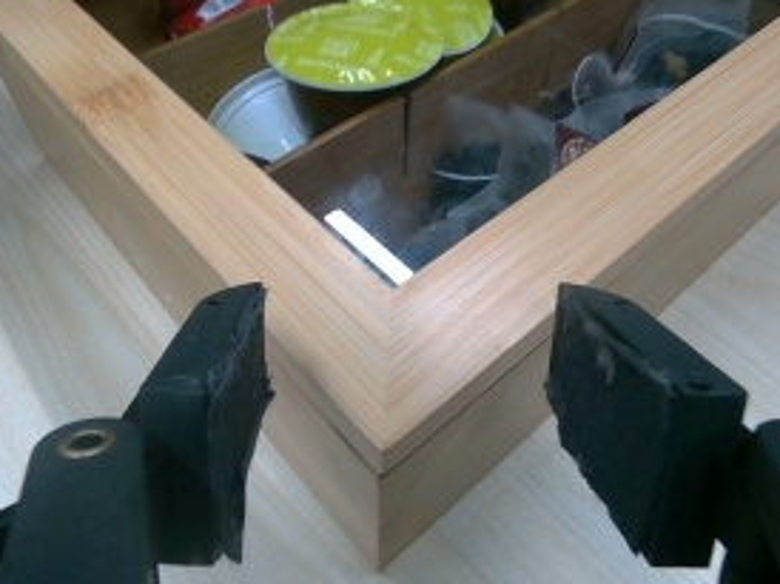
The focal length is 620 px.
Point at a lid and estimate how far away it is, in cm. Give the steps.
Position in the image: (348, 47)
Edge pixels: (266, 47), (442, 47)
Apparent size = 442 - 266 = 176 px
Physical size ≈ 5.3 cm
Distance = focal length * physical size / apparent size = 620 * 5.3 / 176 = 18.7 cm
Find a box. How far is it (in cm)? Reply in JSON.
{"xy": [408, 363], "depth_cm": 11.1}
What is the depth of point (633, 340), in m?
0.077
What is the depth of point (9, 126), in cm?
29.4
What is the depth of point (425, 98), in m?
0.183
